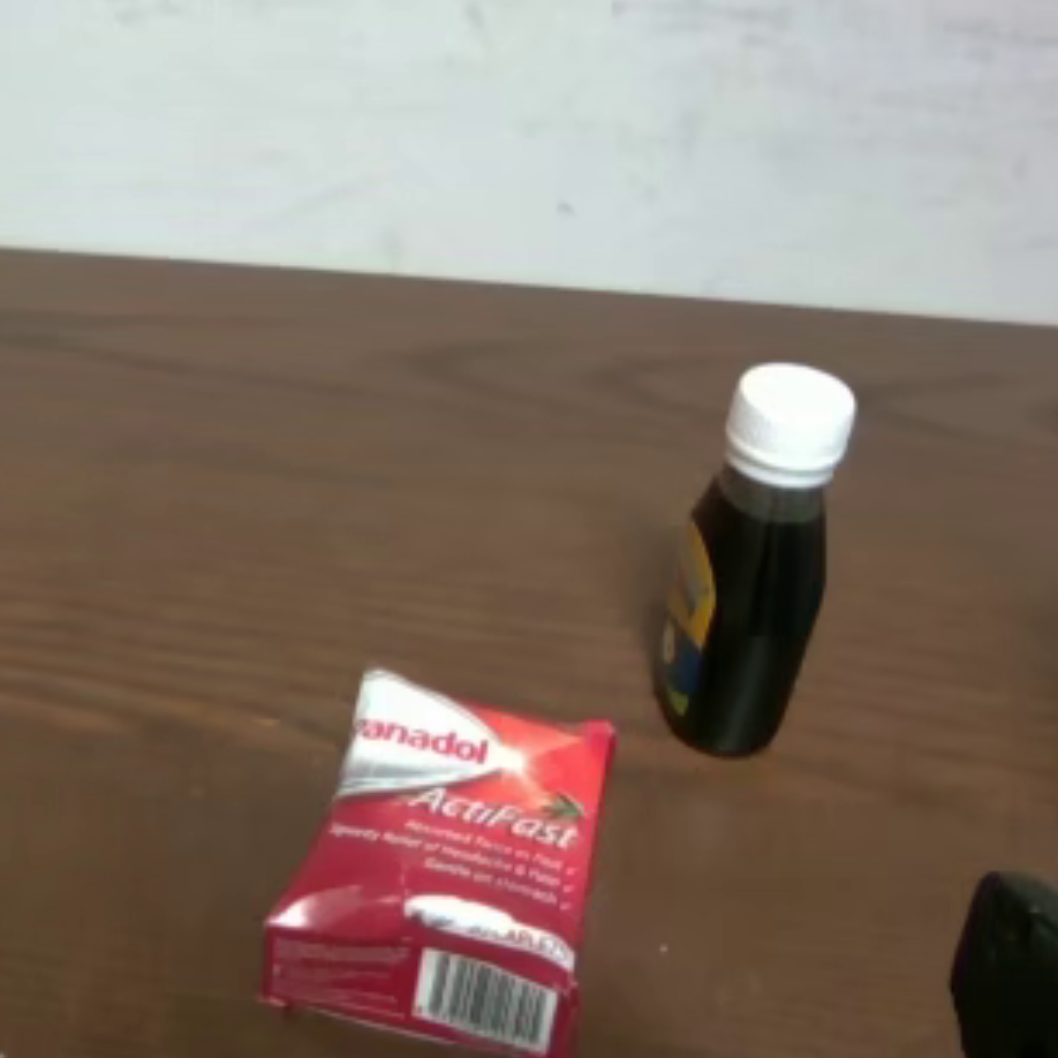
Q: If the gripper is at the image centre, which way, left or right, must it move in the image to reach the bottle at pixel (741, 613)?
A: right
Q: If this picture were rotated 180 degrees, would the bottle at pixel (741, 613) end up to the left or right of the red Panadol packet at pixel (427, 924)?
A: left
